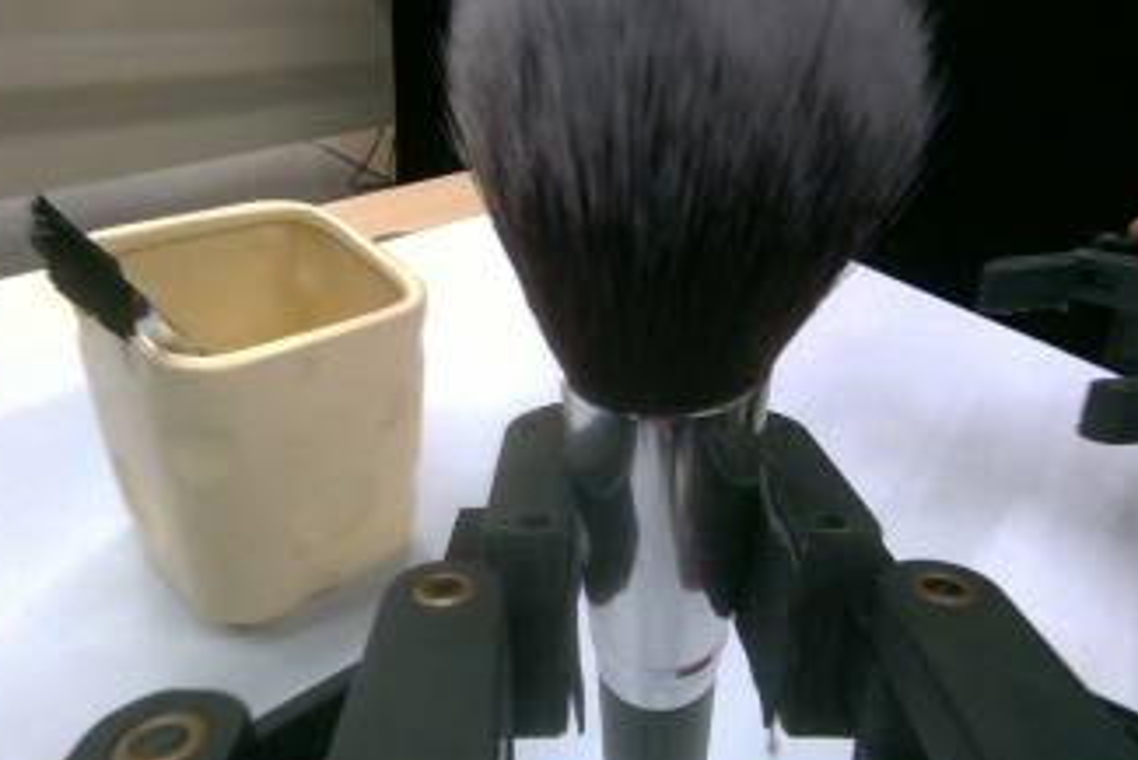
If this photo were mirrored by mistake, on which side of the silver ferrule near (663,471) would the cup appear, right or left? Right
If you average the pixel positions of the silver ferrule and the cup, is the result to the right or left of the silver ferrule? Left
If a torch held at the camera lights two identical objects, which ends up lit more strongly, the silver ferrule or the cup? The silver ferrule
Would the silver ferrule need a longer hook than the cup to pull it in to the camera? No
